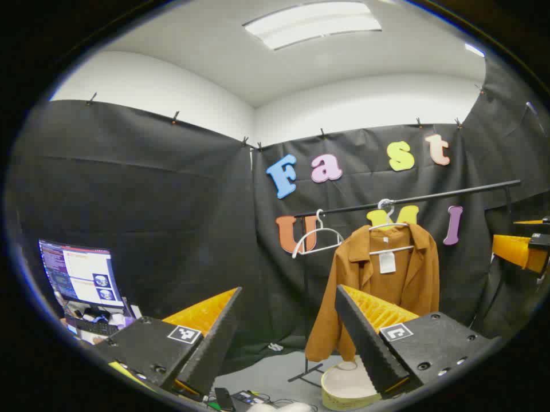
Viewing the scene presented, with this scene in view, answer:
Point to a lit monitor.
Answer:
(79, 274)

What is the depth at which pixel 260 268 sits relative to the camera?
1.348 m

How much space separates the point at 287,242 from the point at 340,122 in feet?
4.655

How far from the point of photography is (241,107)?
204.4cm

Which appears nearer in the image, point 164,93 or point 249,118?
point 164,93

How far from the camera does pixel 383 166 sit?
1037 millimetres

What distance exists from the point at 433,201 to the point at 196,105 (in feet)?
7.356

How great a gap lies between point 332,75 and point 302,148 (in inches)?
56.45

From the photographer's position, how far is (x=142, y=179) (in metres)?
0.766

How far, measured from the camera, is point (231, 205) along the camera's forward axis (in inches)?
49.36

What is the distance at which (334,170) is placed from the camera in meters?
1.205

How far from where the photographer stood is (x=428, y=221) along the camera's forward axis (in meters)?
0.831

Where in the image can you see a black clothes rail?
(417, 197)

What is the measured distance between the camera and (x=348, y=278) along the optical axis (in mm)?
477

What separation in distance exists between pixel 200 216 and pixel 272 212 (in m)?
0.545

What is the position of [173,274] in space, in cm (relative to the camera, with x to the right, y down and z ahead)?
(-57.5, 43.0, 84.8)

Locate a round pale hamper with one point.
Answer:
(345,386)

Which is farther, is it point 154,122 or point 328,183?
point 328,183

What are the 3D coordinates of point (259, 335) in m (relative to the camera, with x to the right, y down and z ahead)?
(-0.149, 1.169, 1.113)

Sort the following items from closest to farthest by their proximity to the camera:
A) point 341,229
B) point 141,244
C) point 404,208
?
1. point 141,244
2. point 404,208
3. point 341,229

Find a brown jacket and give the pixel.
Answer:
[382, 280]
